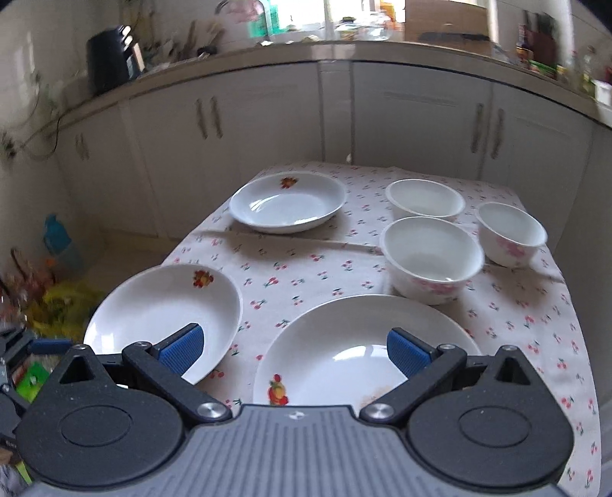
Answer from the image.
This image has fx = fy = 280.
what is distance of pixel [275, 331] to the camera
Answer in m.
0.276 meters, roughly.

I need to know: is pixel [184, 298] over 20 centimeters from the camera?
Yes.

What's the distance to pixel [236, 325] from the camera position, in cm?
It's 24.2 centimeters away.

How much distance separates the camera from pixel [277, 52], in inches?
The camera is 23.5 inches from pixel [277, 52].

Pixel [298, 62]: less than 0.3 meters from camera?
No.

